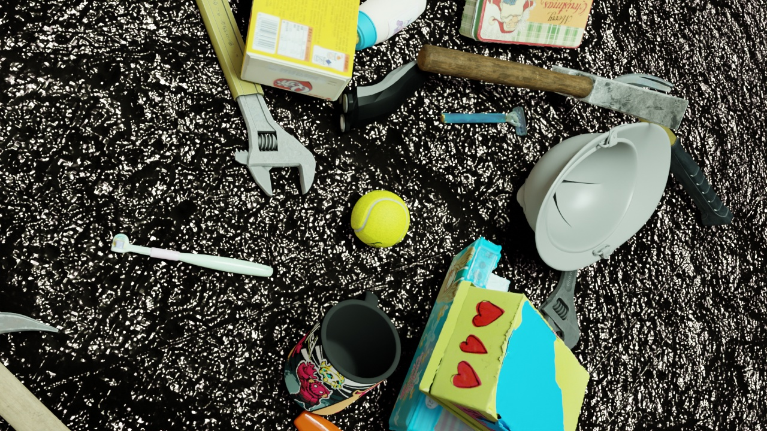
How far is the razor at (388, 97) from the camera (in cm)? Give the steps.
Edges: (340, 116), (426, 76)
Real size across the view ≈ 11.5 cm
Size in pixels = √((426 - 340)² + (116 - 76)²) = 95 px
Focal length ≈ 550 px
Depth = focal length · real size / size in pixels = 550 · 11.5 / 95 = 66.6 cm
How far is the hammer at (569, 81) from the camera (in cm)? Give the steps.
Edges: (419, 50), (684, 113)
Real size across the view ≈ 33.9 cm
Size in pixels = √((684 - 419)² + (113 - 50)²) = 272 px
Depth = focal length · real size / size in pixels = 550 · 33.9 / 272 = 68.5 cm
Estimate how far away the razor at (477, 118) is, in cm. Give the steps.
Edges: (442, 122), (524, 115)
Real size across the view ≈ 11.2 cm
Size in pixels = √((524 - 442)² + (122 - 115)²) = 82 px
Depth = focal length · real size / size in pixels = 550 · 11.2 / 82 = 75.1 cm
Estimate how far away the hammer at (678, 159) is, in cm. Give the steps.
Edges: (637, 73), (729, 223)
Real size across the view ≈ 28.0 cm
Size in pixels = √((729 - 637)² + (223 - 73)²) = 176 px
Depth = focal length · real size / size in pixels = 550 · 28.0 / 176 = 87.5 cm
